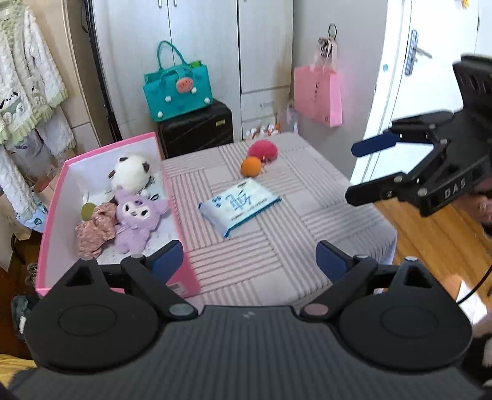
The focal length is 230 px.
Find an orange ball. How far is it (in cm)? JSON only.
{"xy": [251, 166], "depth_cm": 46.5}
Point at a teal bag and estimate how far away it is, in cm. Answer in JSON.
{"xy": [178, 89], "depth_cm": 89.6}
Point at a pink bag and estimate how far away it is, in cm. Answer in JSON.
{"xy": [318, 95], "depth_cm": 103.3}
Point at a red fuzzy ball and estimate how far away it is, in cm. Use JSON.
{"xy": [263, 149], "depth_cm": 50.3}
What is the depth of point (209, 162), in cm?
52.0
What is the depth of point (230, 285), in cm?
30.8
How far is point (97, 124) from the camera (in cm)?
109.8
